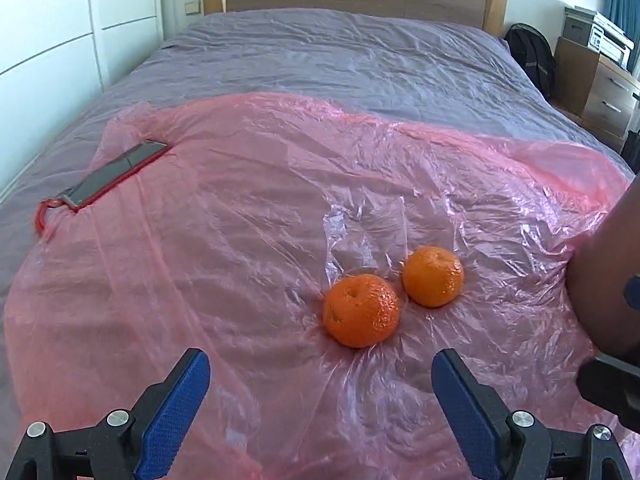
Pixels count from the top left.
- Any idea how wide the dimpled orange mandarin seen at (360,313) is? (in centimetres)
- 4.8 cm or so.
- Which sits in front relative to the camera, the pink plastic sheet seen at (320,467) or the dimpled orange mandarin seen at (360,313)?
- The pink plastic sheet is nearer.
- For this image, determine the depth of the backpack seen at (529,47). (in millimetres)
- About 1082 mm from the camera.
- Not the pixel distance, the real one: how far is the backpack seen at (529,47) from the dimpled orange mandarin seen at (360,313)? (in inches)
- Roughly 72.9 in.
